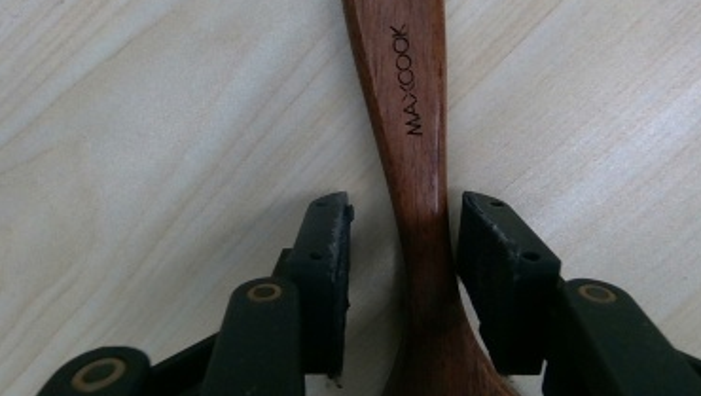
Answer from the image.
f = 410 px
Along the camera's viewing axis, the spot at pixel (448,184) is 4.1 inches out.
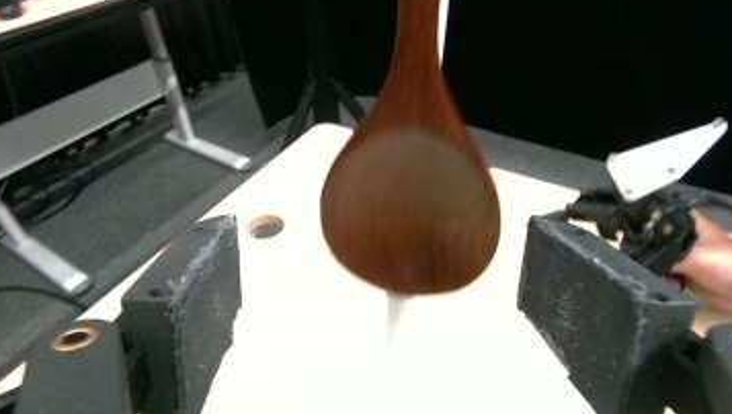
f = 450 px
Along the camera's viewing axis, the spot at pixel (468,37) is 61.5 inches out.
